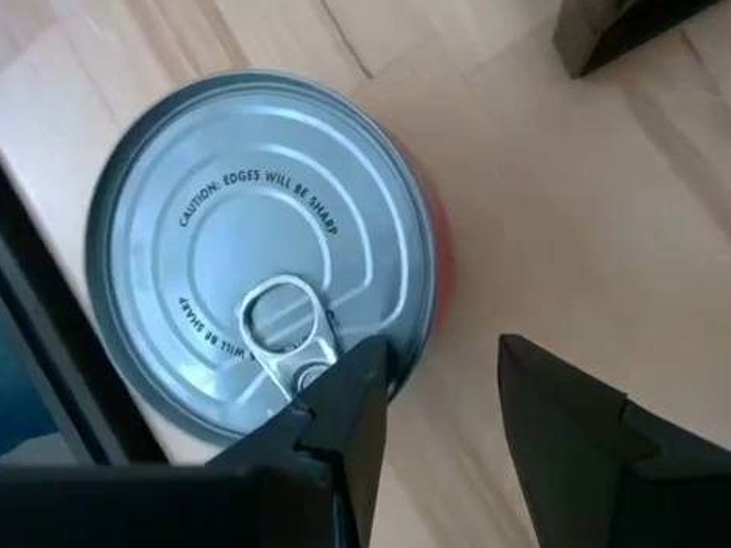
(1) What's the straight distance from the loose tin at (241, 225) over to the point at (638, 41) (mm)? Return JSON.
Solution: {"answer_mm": 100}
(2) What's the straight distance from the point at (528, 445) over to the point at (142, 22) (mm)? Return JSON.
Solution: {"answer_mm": 161}
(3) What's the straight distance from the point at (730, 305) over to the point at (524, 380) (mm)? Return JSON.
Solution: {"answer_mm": 68}
